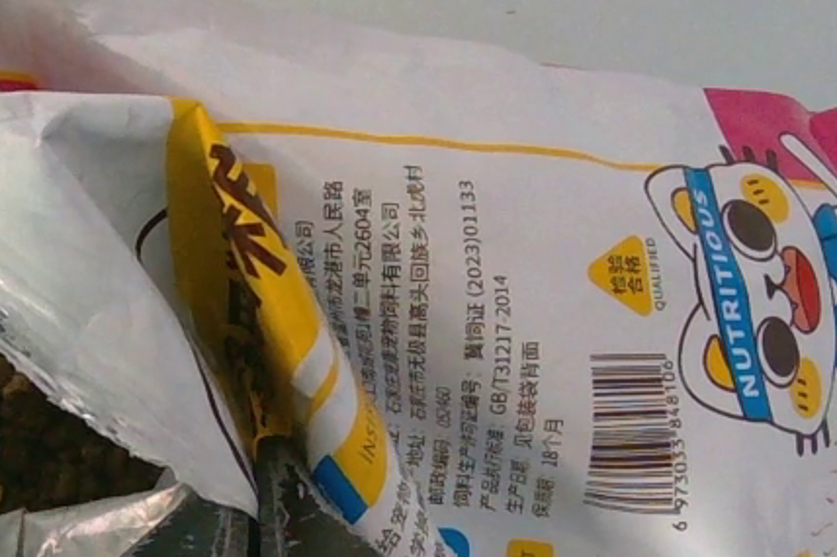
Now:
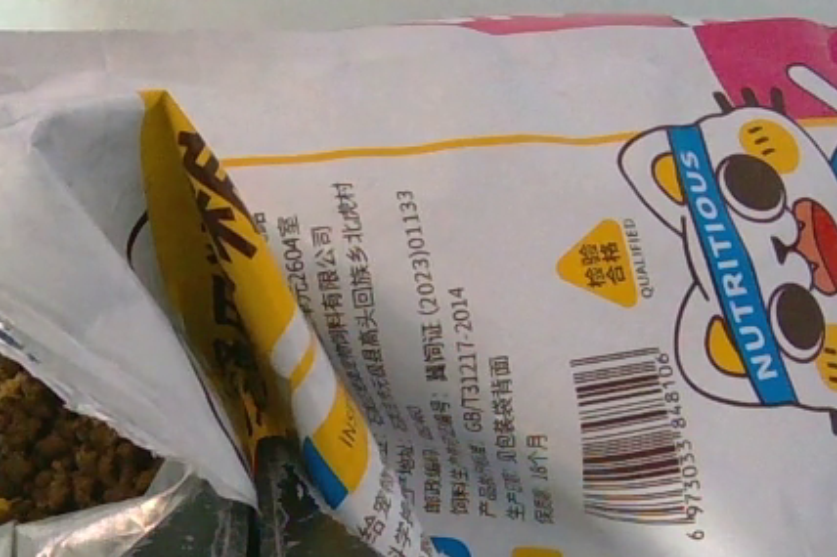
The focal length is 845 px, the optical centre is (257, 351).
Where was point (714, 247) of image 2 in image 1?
[718, 274]
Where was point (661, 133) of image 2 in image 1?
[679, 171]
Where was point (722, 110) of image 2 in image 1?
[726, 161]
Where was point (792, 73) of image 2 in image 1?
[784, 140]
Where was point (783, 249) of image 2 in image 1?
[772, 286]
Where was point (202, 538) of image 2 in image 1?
on the gripper
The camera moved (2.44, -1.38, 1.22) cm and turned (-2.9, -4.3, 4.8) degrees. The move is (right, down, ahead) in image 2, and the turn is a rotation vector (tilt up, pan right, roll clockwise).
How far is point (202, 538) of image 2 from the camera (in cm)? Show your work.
In image 1: it moves with the camera, so can't triangulate
Depth: about 9.6 cm
